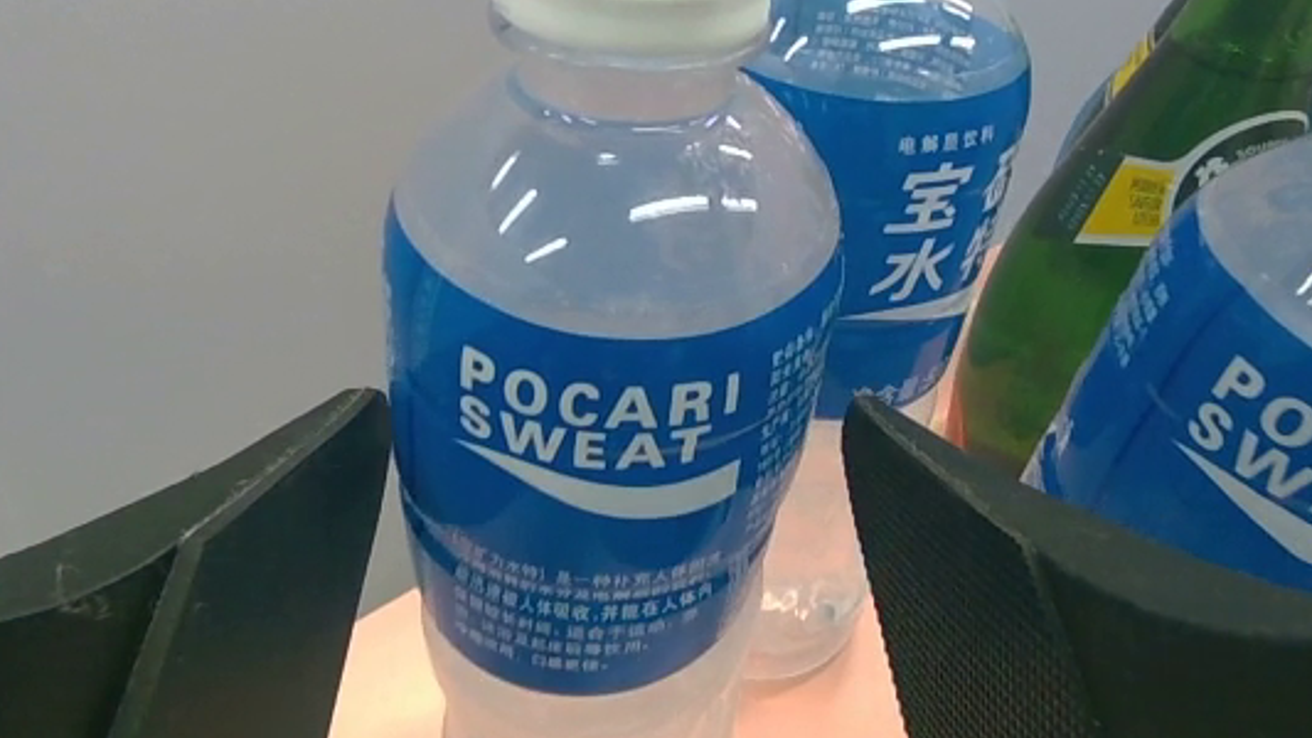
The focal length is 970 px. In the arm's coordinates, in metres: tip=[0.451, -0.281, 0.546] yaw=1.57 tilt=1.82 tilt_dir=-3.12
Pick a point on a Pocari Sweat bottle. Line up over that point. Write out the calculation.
Pocari Sweat bottle: pixel (614, 237)
Where the gripper would land: (609, 413)
Error right in the picture ≈ -0.002 m
Error up in the picture ≈ -0.018 m (measured parallel to the ground, though from here the point appears above the landing spot)
Picture right, in the arm's axes = (cos(yaw), sin(yaw)) = (cos(1.57), sin(1.57)) = (0.001, 1.000)
Picture up, in the arm's axes = (-sin(yaw), cos(yaw)) = (-1.000, 0.001)
Move = error right * picture right + error up * picture up = -0.002 * (0.001, 1.000) + (-0.018) * (-1.000, 0.001) = (0.018, -0.002) m
Target = tip + move = (0.451, -0.281) + (0.018, -0.002) = (0.469, -0.283) m
Distance to move = sqrt(0.018^2 + (-0.002)^2) = 0.018 m
Lined up before the move (within 0.02 m)? 0.018 < 0.02, so yes
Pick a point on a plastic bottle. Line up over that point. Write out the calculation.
Plastic bottle: pixel (1241, 416)
Where the gripper would land: (609, 413)
Error right in the picture ≈ 0.074 m
Error up in the picture ≈ -0.027 m
Picture right, in the arm's axes = (cos(yaw), sin(yaw)) = (cos(1.57), sin(1.57)) = (0.001, 1.000)
Picture up, in the arm's axes = (-sin(yaw), cos(yaw)) = (-1.000, 0.001)
Move = error right * picture right + error up * picture up = 0.074 * (0.001, 1.000) + (-0.027) * (-1.000, 0.001) = (0.027, 0.074) m
Target = tip + move = (0.451, -0.281) + (0.027, 0.074) = (0.478, -0.207) m
Distance to move = sqrt(0.027^2 + 0.074^2) = 0.079 m
Lined up before the move (within 0.02 m)? 0.079 >= 0.02, so no
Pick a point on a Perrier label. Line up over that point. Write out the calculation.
Perrier label: pixel (1224, 89)
Where the gripper would land: (609, 413)
Error right in the picture ≈ 0.133 m
Error up in the picture ≈ 0.088 m
Picture right, in the arm's axes = (cos(yaw), sin(yaw)) = (cos(1.57), sin(1.57)) = (0.001, 1.000)
Picture up, in the arm's axes = (-sin(yaw), cos(yaw)) = (-1.000, 0.001)
Move = error right * picture right + error up * picture up = 0.133 * (0.001, 1.000) + 0.088 * (-1.000, 0.001) = (-0.088, 0.133) m
Target = tip + move = (0.451, -0.281) + (-0.088, 0.133) = (0.363, -0.148) m
Distance to move = sqrt((-0.088)^2 + 0.133^2) = 0.159 m
Lined up before the move (within 0.02 m)? 0.159 >= 0.02, so no
